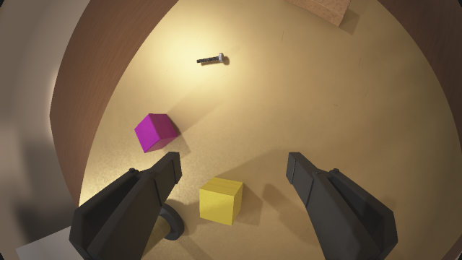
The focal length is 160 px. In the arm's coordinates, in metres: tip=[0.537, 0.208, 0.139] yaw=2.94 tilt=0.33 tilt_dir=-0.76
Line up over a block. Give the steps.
Block: at (221, 200)
Going straight down, the gripper lands at: (252, 147)
Offset right in the picture ≈ -0.032 m
Offset up in the picture ≈ -0.065 m
Picture right, in the arm's axes = (cos(yaw), sin(yaw)) = (cos(2.94), sin(2.94)) = (-0.980, 0.200)
Picture up, in the arm's axes = (-sin(yaw), cos(yaw)) = (-0.200, -0.980)
Move = offset right × picture right + offset up × picture up = -0.032 × (-0.980, 0.200) + (-0.065) × (-0.200, -0.980) = (0.044, 0.057) m
Target = tip + move = (0.537, 0.208) + (0.044, 0.057) = (0.581, 0.265) m
Length of the move = √(0.044² + 0.057²) = 0.072 m
Already lined up (within 0.02 m)? 0.072 ≥ 0.02, so no
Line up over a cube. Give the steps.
Cube: at (154, 132)
Going straight down, the gripper lands at: (252, 147)
Offset right in the picture ≈ -0.139 m
Offset up in the picture ≈ 0.022 m
Picture right, in the arm's axes = (cos(yaw), sin(yaw)) = (cos(2.94), sin(2.94)) = (-0.980, 0.200)
Picture up, in the arm's axes = (-sin(yaw), cos(yaw)) = (-0.200, -0.980)
Move = offset right × picture right + offset up × picture up = -0.139 × (-0.980, 0.200) + 0.022 × (-0.200, -0.980) = (0.132, -0.049) m
Target = tip + move = (0.537, 0.208) + (0.132, -0.049) = (0.669, 0.159) m
Length of the move = √(0.132² + (-0.049)²) = 0.141 m
Already lined up (within 0.02 m)? 0.141 ≥ 0.02, so no
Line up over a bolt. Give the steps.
Bolt: at (220, 58)
Going straight down, the gripper lands at: (252, 147)
Offset right in the picture ≈ -0.044 m
Offset up in the picture ≈ 0.131 m
Picture right, in the arm's axes = (cos(yaw), sin(yaw)) = (cos(2.94), sin(2.94)) = (-0.980, 0.200)
Picture up, in the arm's axes = (-sin(yaw), cos(yaw)) = (-0.200, -0.980)
Move = offset right × picture right + offset up × picture up = -0.044 × (-0.980, 0.200) + 0.131 × (-0.200, -0.980) = (0.017, -0.137) m
Target = tip + move = (0.537, 0.208) + (0.017, -0.137) = (0.554, 0.071) m
Length of the move = √(0.017² + (-0.137)²) = 0.138 m
Already lined up (within 0.02 m)? 0.138 ≥ 0.02, so no
